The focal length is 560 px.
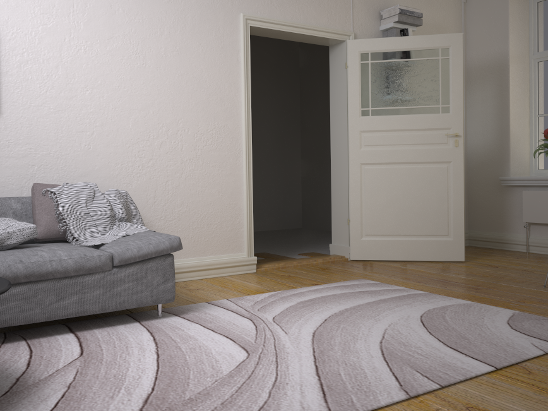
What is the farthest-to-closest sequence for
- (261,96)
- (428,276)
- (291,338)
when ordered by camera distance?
(261,96)
(428,276)
(291,338)

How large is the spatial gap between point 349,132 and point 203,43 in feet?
5.50

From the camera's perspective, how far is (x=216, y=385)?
2260mm

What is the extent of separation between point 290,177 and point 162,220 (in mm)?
4899

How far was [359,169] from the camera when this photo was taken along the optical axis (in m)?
5.46

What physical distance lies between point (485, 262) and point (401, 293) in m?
1.79

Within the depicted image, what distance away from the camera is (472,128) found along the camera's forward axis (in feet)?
21.1

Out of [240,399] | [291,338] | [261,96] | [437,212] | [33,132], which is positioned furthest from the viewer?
[261,96]

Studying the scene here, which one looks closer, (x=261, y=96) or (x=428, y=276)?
(x=428, y=276)

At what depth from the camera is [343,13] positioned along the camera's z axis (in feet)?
17.9

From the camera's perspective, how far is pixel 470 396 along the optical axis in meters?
2.12

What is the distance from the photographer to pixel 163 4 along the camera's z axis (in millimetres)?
4458

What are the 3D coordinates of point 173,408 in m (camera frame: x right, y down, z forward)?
(-0.36, 0.73, 2.05)

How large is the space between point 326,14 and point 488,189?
2724 mm

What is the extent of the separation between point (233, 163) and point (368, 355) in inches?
103

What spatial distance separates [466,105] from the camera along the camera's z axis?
649 centimetres

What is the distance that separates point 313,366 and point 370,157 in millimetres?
3284

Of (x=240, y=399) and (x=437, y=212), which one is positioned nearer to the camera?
(x=240, y=399)

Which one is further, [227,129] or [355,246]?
[355,246]

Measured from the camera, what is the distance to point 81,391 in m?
2.23

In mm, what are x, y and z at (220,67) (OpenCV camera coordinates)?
(-456, -1175, 4754)

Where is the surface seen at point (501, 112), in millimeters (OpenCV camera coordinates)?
(2510, -1024, 6114)

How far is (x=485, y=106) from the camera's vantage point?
628cm
